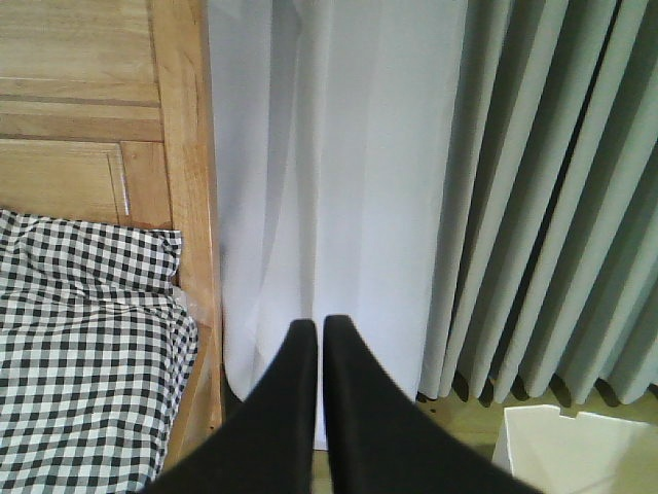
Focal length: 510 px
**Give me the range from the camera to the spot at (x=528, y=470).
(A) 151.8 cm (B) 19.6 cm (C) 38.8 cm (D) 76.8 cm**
(D)

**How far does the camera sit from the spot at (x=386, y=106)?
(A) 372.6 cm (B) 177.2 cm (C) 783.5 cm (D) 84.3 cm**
(D)

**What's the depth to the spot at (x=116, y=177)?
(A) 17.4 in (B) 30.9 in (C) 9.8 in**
(B)

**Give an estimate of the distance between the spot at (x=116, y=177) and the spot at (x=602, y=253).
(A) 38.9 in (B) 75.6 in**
(A)

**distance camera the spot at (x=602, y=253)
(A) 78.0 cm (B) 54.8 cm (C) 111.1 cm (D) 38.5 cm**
(C)

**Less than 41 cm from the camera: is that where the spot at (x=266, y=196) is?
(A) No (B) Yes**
(A)

